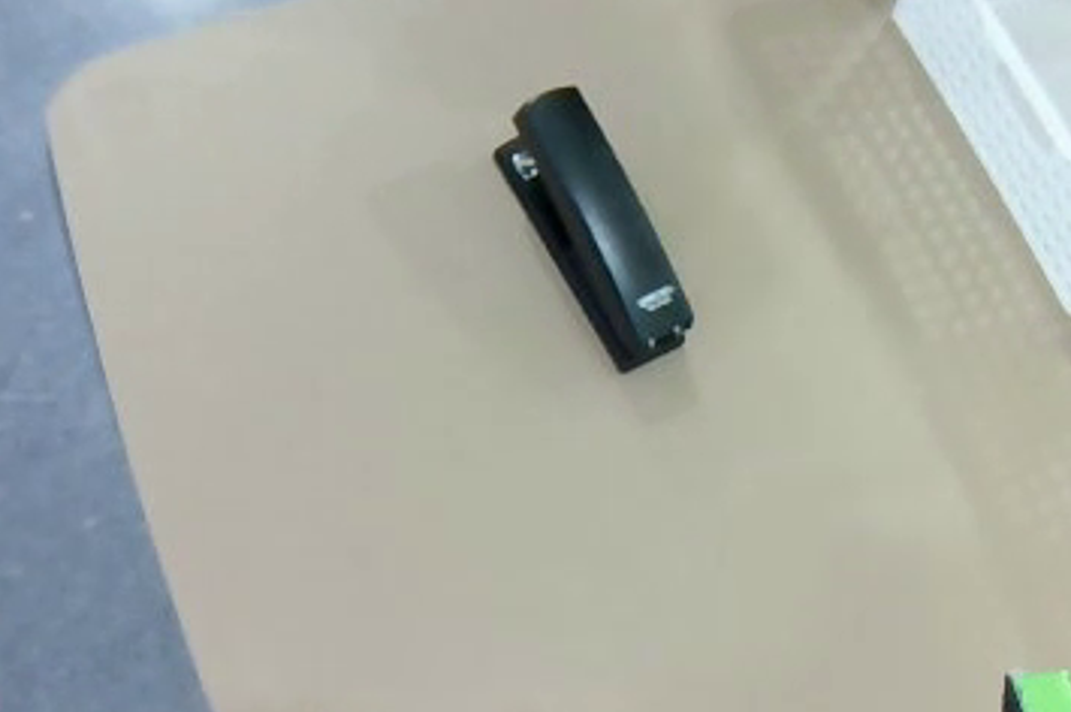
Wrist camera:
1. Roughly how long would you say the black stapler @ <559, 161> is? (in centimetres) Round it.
12 centimetres
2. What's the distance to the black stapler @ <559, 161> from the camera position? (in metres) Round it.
0.44 metres
